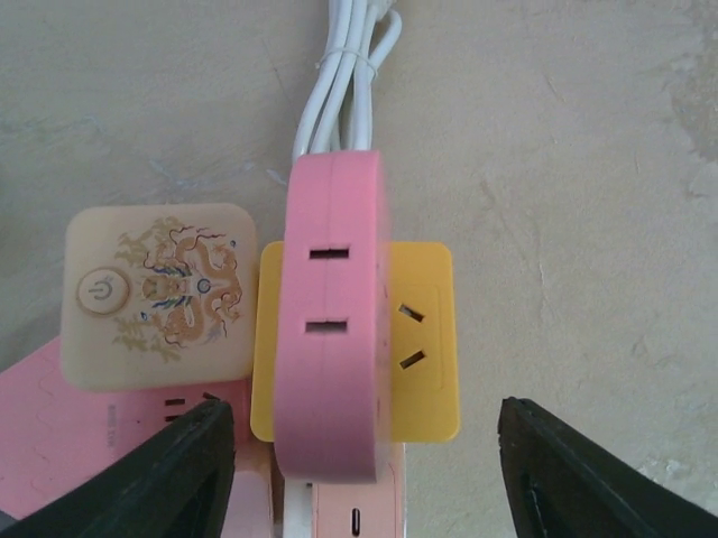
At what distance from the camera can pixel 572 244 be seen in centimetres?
22.9

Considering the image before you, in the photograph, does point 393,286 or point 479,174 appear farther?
point 479,174

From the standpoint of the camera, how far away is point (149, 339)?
12.7 cm

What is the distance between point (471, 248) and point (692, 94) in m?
0.163

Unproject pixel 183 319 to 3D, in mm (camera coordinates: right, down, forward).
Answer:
(-53, 15, 130)

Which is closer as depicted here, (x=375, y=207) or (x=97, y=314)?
(x=375, y=207)

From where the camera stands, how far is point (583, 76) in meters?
0.252

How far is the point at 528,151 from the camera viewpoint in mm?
241

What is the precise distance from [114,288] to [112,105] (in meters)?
0.167

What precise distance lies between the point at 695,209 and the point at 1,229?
1.214 feet

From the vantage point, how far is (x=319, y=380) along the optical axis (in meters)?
0.072

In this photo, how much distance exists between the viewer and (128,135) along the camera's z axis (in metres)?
0.241

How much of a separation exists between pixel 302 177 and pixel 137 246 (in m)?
0.076

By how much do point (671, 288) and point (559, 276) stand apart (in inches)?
2.31

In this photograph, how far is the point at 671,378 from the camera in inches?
8.43

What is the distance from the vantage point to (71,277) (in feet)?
0.417

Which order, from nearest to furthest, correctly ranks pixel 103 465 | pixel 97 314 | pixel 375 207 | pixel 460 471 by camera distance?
pixel 375 207 < pixel 97 314 < pixel 103 465 < pixel 460 471

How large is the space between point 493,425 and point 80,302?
0.586 feet

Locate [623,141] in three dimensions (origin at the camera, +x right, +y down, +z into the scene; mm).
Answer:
(147, -72, 243)

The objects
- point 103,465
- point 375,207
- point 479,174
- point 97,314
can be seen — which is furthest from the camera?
point 479,174

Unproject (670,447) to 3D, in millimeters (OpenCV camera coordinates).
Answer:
(148, 85, 207)

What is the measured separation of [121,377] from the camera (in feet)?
0.408

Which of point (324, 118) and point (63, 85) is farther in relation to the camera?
point (63, 85)
